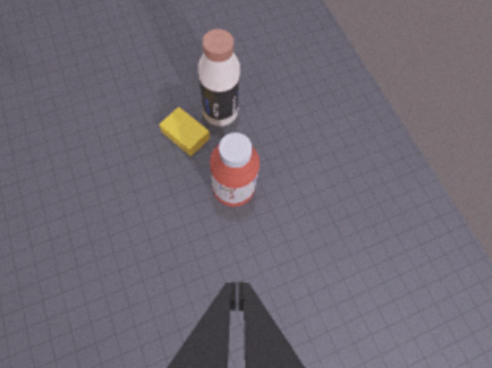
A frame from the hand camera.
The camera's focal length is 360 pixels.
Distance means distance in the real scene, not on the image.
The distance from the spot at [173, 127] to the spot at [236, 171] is 0.132 meters.
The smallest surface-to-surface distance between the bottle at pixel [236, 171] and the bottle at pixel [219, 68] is 0.058 meters.
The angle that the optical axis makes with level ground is 70 degrees.
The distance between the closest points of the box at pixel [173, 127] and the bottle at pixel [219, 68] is 0.017 meters.
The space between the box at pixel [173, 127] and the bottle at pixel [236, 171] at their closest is 0.039 meters.
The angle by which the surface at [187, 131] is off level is 1 degree.
